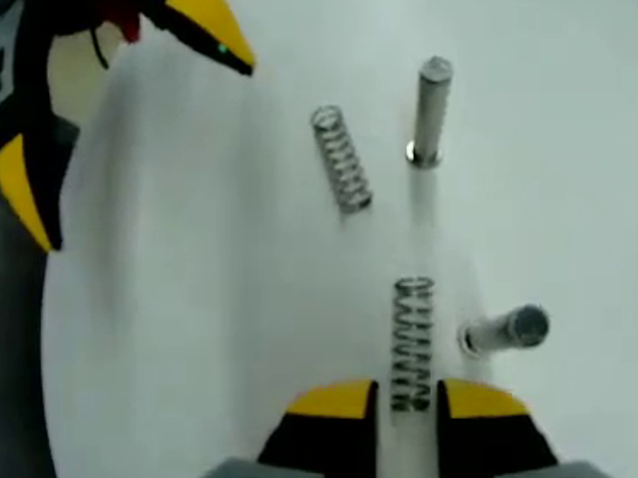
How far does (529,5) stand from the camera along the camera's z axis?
184mm

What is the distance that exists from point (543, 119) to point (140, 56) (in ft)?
0.94

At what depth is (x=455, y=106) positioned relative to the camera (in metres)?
0.17

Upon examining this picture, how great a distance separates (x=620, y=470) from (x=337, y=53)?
26.7 centimetres

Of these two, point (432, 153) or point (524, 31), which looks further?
point (524, 31)

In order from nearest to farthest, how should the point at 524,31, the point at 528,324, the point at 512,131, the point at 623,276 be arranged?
the point at 528,324
the point at 623,276
the point at 512,131
the point at 524,31

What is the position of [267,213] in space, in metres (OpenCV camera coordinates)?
(-0.024, -0.011, 0.164)

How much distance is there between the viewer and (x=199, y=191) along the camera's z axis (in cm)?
17.6

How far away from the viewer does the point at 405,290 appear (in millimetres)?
140

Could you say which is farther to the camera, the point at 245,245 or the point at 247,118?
the point at 247,118

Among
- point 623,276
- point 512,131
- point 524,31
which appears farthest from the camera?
point 524,31

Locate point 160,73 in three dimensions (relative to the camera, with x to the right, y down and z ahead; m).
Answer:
(-0.118, -0.110, 0.217)

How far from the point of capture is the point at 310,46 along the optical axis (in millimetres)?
197

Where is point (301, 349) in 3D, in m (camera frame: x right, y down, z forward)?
(-0.008, 0.045, 0.142)

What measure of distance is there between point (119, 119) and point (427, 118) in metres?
0.20

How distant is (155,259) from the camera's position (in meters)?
0.17

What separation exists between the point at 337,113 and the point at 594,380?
0.17m

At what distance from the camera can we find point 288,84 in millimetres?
189

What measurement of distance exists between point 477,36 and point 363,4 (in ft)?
0.27

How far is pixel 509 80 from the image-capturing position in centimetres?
16.4

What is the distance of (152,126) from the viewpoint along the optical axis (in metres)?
0.20

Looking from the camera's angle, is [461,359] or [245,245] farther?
[245,245]

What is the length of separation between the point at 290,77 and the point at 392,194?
0.10m
